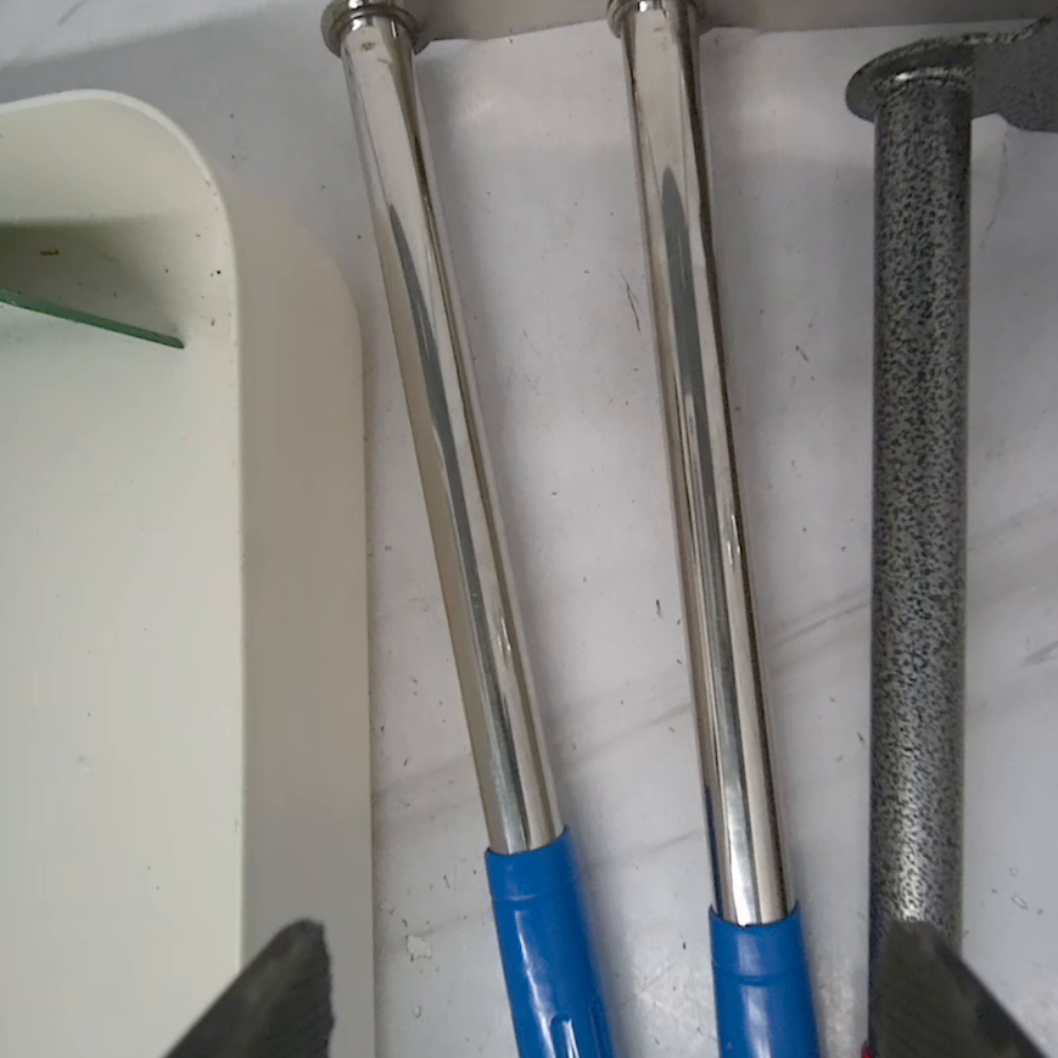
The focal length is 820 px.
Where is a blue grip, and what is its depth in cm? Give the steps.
Pixel: (537, 889)
Opposite edges: (517, 1049), (607, 1032)
Span in the image = sqrt((607 - 517)**2 + (1049 - 1032)**2) = 92 px
Physical span ~ 2.5 cm
Depth = focal length * physical span / span in the image = 820 * 2.5 / 92 = 22.3 cm
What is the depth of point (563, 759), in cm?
25.2
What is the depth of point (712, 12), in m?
0.236
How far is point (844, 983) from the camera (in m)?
0.230
